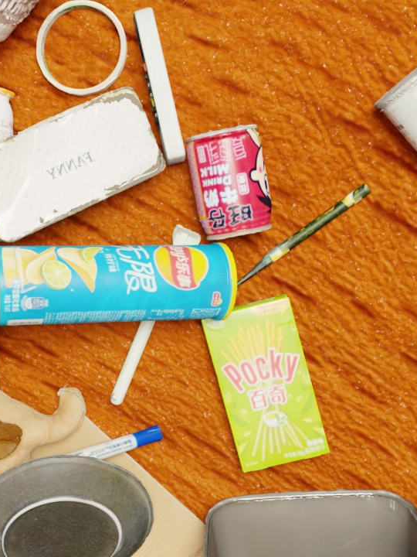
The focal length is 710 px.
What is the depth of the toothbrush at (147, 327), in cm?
69.0
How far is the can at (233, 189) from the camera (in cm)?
63.9
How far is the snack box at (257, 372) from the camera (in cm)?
67.9
